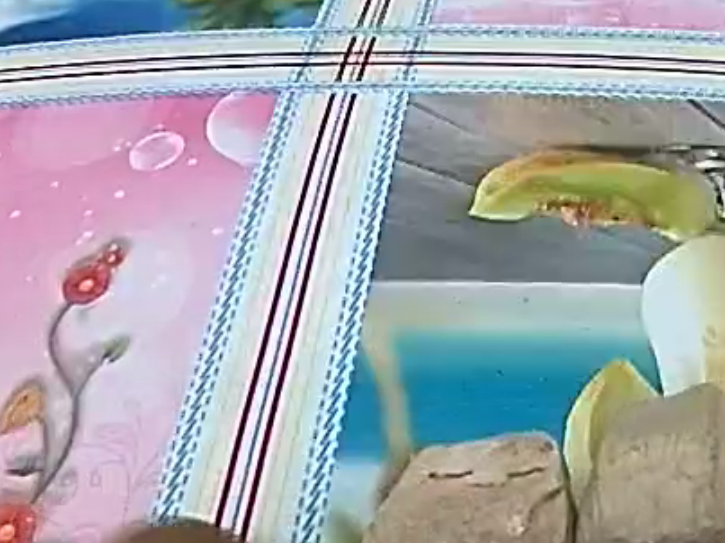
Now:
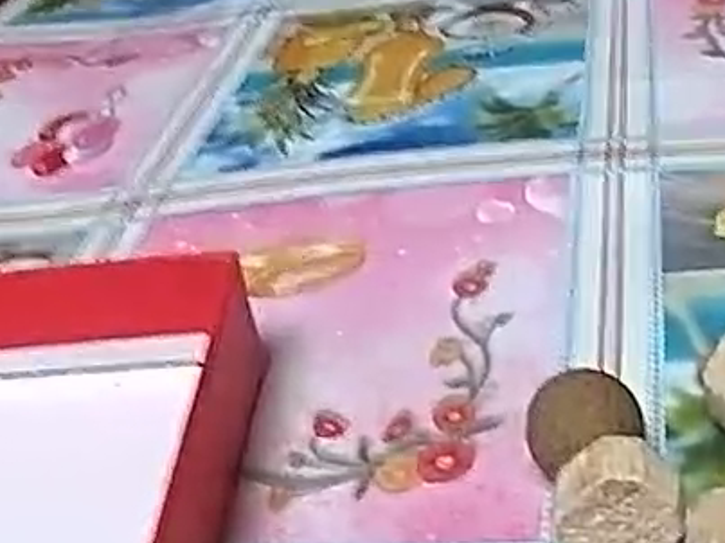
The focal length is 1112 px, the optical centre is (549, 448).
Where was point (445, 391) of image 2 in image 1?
[4, 480]
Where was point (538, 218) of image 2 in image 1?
[213, 165]
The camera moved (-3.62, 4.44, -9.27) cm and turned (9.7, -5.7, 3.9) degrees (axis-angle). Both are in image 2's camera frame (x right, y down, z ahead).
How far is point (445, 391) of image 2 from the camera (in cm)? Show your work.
Match in image 1: (4, 480)
Lens distortion: too large to triangulate
Depth ≈ 23.3 cm
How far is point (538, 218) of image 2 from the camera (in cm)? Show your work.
Match in image 1: (213, 165)
Lens distortion: too large to triangulate
Depth ≈ 27.3 cm
